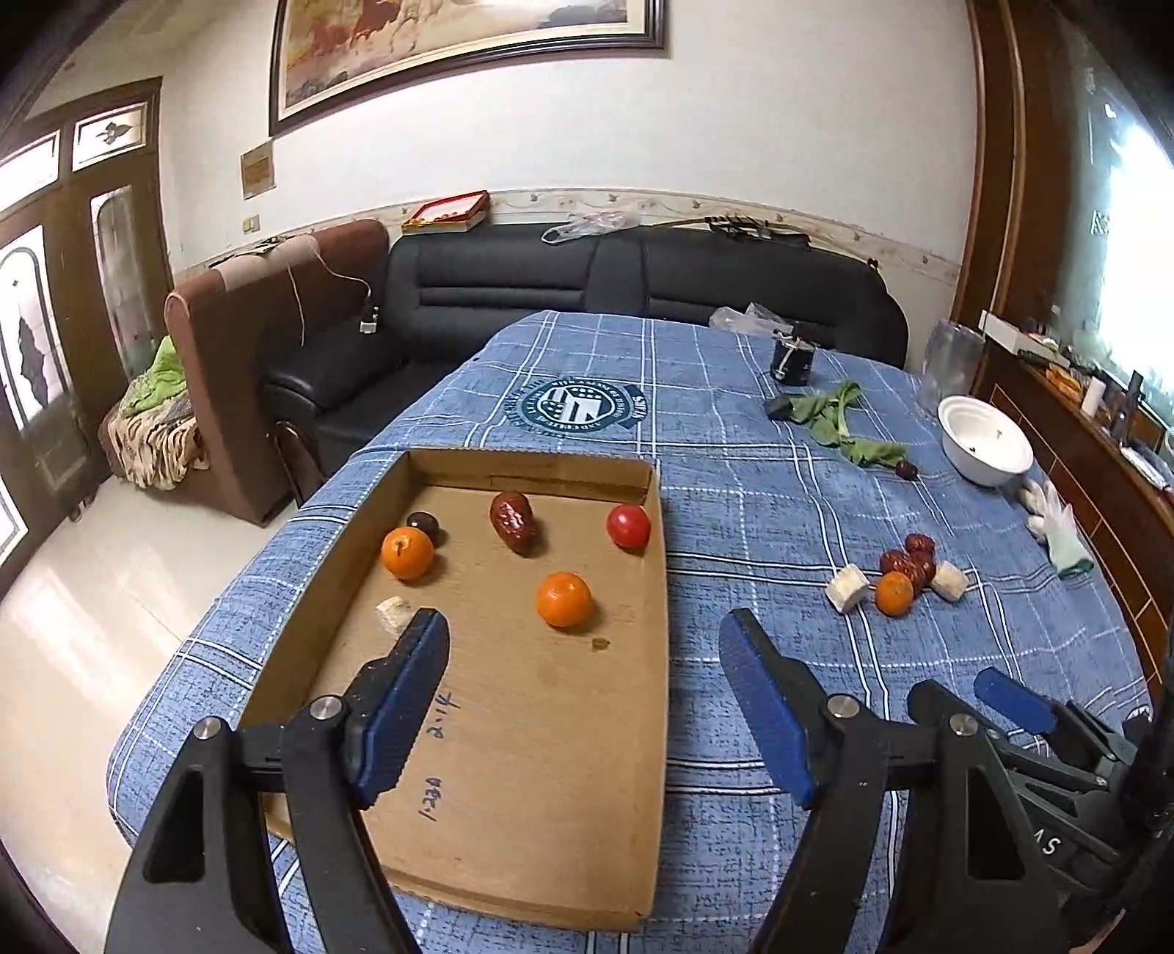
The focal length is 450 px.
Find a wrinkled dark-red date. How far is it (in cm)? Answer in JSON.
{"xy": [512, 522], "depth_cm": 30.4}
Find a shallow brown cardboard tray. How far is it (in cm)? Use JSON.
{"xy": [514, 734], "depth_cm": 20.7}
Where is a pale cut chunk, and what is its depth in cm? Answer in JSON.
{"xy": [393, 613], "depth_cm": 23.4}
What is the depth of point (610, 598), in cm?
28.2
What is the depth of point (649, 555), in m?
0.30
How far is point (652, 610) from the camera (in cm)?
26.0
